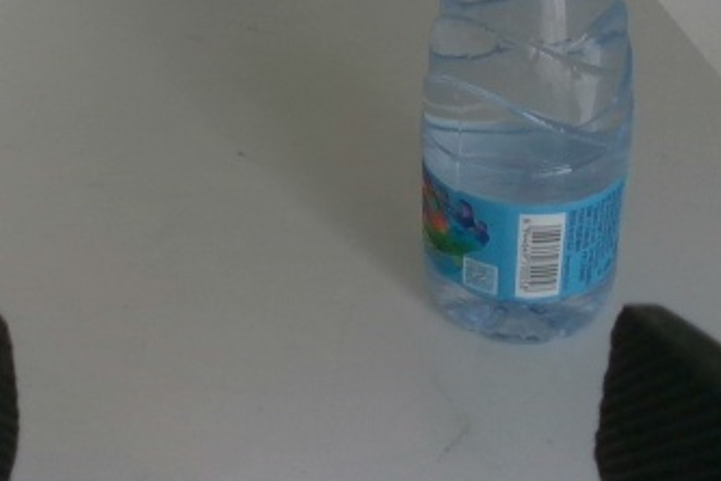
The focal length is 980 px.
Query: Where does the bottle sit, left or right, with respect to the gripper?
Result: right
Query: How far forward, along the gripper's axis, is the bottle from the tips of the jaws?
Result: 7.0 in
